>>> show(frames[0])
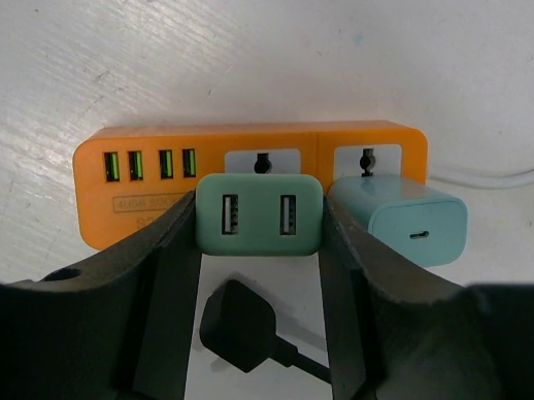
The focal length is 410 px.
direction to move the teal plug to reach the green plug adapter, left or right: left
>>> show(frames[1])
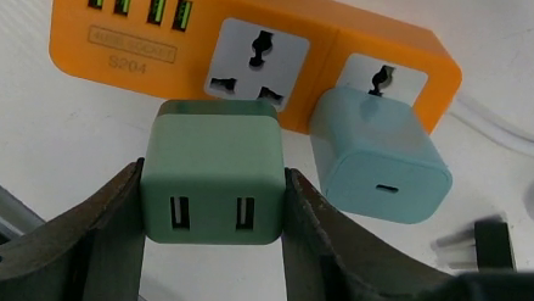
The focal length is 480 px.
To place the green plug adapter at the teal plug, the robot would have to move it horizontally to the right in the image.
